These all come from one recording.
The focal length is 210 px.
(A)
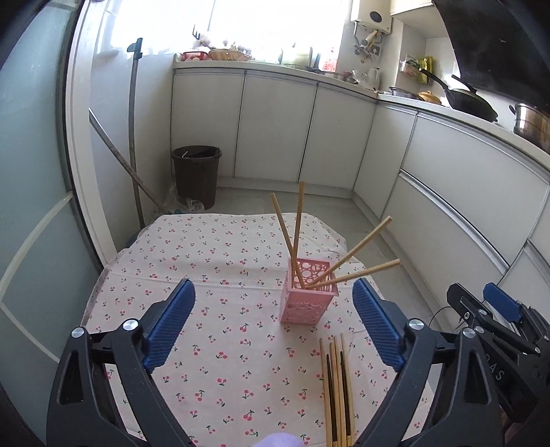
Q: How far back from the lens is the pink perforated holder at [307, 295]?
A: 0.298 m
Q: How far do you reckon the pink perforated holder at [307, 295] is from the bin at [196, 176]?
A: 0.824 m
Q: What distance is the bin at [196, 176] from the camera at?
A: 0.931 m
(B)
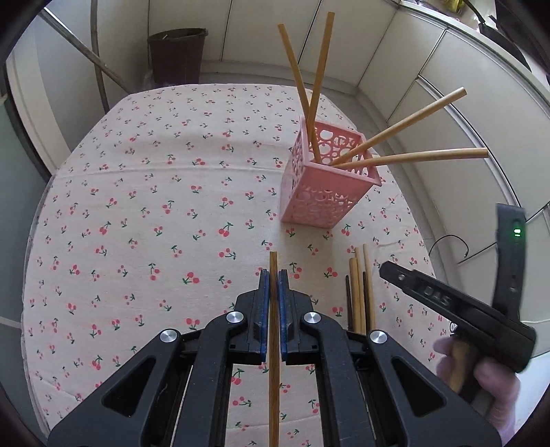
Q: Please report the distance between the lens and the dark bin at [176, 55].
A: 0.548 m
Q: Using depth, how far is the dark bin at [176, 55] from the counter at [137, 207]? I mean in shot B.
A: 0.734 m
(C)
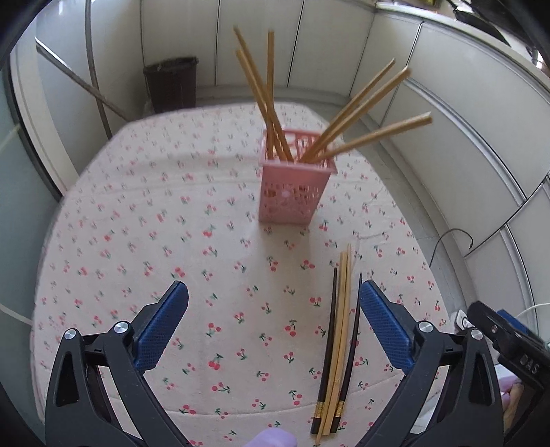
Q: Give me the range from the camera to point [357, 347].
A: 0.196 m
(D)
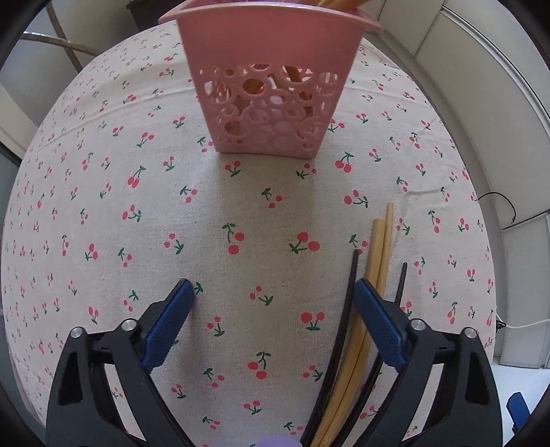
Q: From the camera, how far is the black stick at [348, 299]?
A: 0.114 m
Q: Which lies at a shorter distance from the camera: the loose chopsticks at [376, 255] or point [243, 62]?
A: point [243, 62]
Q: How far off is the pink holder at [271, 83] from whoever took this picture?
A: 0.076 m
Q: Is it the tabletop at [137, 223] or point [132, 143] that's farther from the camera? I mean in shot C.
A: point [132, 143]
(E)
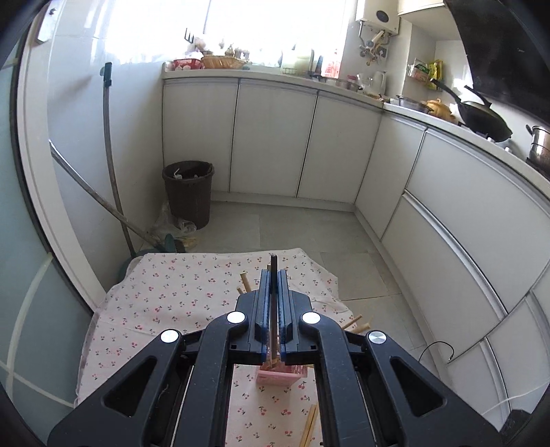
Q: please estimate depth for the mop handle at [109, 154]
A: 0.437 m
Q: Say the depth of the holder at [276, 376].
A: 0.257 m
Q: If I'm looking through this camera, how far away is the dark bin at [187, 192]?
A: 0.882 m
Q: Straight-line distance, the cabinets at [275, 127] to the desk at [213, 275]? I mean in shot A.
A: 0.959 m
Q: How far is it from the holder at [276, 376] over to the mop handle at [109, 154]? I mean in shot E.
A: 0.652 m
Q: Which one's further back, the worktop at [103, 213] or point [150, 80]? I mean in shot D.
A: point [150, 80]
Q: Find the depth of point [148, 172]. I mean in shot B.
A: 0.240 m
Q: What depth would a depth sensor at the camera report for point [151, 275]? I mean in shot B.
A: 0.185 m
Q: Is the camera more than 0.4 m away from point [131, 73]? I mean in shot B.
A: yes
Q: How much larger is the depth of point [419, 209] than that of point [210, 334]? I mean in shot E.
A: 0.693 m
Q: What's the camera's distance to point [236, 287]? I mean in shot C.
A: 0.223 m
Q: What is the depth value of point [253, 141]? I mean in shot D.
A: 0.122 m
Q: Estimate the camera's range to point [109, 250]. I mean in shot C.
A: 0.218 m
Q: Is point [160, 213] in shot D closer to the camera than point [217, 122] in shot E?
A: yes
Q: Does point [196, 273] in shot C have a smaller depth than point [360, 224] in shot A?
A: yes
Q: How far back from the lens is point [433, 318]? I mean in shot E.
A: 0.594 m
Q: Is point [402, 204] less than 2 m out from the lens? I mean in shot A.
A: yes
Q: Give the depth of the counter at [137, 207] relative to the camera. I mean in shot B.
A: 0.215 m
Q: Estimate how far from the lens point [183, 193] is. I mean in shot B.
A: 0.238 m
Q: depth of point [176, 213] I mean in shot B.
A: 0.224 m
